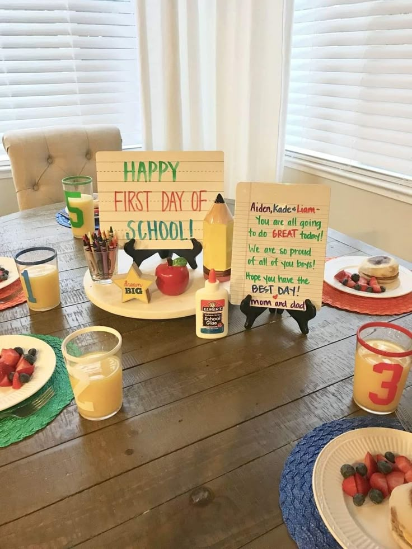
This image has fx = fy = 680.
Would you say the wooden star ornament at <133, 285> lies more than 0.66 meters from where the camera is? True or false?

true

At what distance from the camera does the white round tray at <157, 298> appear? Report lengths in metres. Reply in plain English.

The depth of the white round tray at <157, 298> is 1.29 meters.

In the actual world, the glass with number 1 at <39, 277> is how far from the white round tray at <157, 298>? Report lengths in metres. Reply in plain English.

The white round tray at <157, 298> lies at a distance from the glass with number 1 at <39, 277> of about 0.22 meters.

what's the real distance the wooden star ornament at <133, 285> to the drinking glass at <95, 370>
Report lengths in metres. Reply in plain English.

The drinking glass at <95, 370> lies at a distance from the wooden star ornament at <133, 285> of about 0.27 meters.

